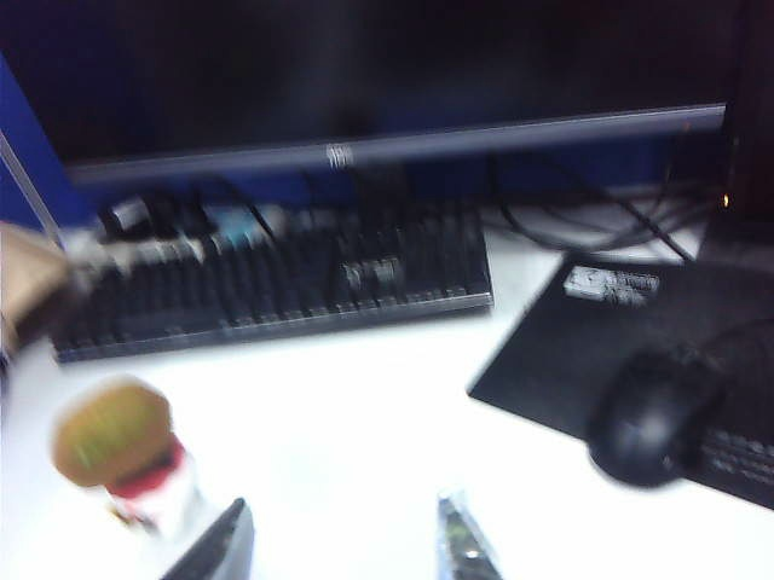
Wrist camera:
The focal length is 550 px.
How far must I translate sideways so my jaws align with the kiwi seen at <113, 430>? In inches, please. Round it. 6 to the left
Say how far the tool tip is from the doll seen at <159, 496>. In inches, please. Round it. Leave out the unit. 12
Project the fingertip-to-black mouse seen at <653, 417> vector onto the approach axis: how long is it? In inches, please. Round it. Leave out the unit. 7
